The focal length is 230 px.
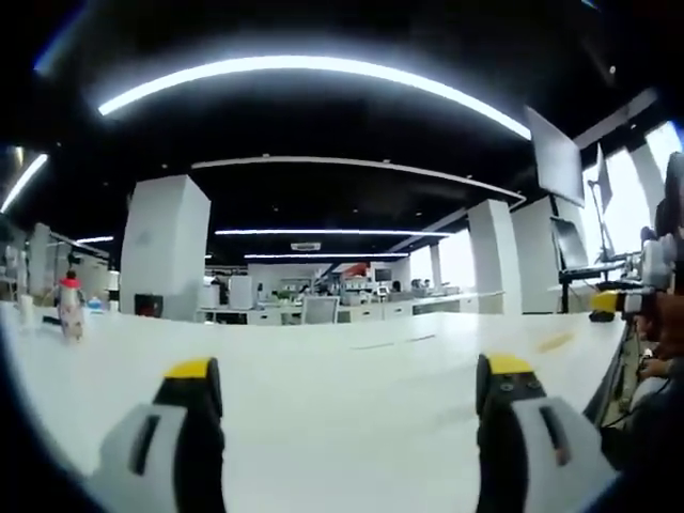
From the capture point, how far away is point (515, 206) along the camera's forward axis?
4207mm

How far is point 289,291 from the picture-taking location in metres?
5.127

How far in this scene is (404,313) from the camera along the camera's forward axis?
2.645 metres

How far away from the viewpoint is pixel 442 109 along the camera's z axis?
77.84 inches

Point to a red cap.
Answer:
(70, 283)

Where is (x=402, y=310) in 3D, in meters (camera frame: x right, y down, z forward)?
(0.702, 0.667, 2.671)

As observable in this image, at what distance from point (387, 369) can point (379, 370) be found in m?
0.016

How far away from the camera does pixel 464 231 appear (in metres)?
5.422

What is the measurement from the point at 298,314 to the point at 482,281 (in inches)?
144.94

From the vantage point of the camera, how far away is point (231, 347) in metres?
0.583

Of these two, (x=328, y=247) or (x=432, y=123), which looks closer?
(x=432, y=123)

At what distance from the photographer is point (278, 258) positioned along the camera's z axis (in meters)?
5.339

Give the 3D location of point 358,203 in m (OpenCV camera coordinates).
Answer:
(0.244, -0.990, 4.149)

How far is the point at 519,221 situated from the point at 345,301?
4443mm

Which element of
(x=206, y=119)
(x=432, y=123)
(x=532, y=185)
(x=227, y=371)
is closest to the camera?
(x=227, y=371)

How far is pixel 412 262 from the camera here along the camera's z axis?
5818 mm

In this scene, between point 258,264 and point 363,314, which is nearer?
point 363,314

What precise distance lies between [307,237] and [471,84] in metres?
4.566
